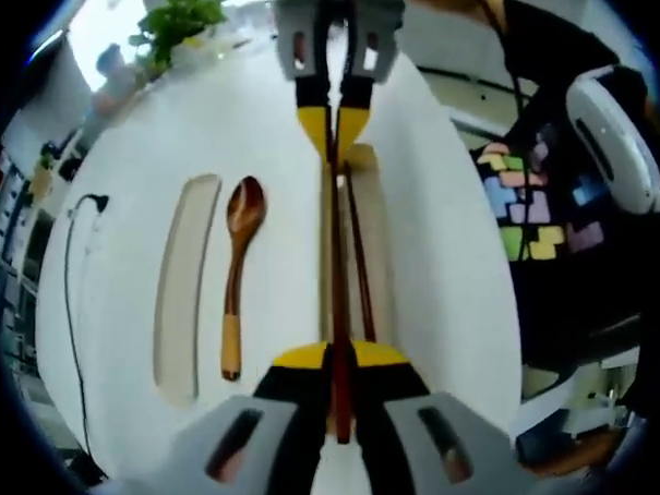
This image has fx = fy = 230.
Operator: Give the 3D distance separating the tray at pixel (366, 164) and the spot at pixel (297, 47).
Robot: Around 13.8 cm, point to point.
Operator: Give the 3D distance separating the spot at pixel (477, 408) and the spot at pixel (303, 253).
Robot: Around 19.9 cm, point to point.
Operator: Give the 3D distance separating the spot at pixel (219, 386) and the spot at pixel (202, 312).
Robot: Around 6.8 cm, point to point.
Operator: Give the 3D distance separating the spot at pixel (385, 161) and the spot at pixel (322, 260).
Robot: Around 12.4 cm, point to point.
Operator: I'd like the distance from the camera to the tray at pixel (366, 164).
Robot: Somewhere near 22.0 cm.
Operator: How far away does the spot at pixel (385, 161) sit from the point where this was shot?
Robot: Looks like 22.2 cm.
